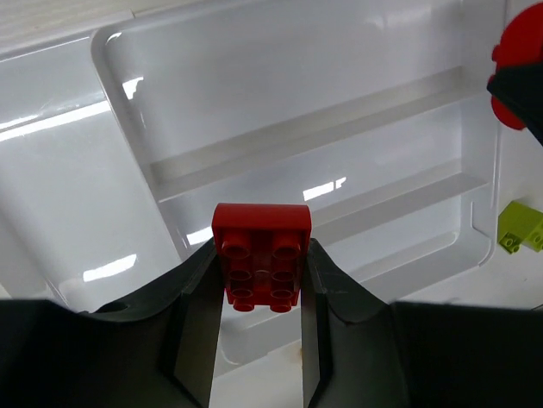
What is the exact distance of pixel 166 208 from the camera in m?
0.252

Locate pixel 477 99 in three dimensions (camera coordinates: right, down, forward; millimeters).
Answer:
(169, -86, 275)

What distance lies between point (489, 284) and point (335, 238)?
232 millimetres

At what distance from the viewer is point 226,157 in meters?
0.250

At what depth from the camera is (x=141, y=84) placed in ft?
0.711

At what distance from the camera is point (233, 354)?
289mm

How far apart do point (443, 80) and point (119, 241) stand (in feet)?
0.941

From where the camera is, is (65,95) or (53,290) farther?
(53,290)

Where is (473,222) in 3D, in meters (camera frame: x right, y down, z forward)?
(0.197, 0.018, 0.327)

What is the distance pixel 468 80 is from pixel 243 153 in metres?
0.196

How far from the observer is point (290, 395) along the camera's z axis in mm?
377

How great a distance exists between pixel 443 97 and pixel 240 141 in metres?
0.175

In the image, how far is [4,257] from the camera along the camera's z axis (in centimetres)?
21.7

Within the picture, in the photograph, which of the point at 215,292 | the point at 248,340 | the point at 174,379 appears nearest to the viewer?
the point at 174,379

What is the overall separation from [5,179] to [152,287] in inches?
7.65

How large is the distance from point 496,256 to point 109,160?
409 mm

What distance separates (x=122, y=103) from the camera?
0.218m

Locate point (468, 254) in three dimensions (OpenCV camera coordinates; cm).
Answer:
(19.5, 5.0, 33.1)

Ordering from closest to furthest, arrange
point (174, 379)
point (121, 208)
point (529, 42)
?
point (174, 379) < point (529, 42) < point (121, 208)

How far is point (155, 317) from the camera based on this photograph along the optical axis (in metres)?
0.062

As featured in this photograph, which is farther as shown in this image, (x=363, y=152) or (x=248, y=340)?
(x=248, y=340)

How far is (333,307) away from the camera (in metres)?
0.073

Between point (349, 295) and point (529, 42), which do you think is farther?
point (529, 42)
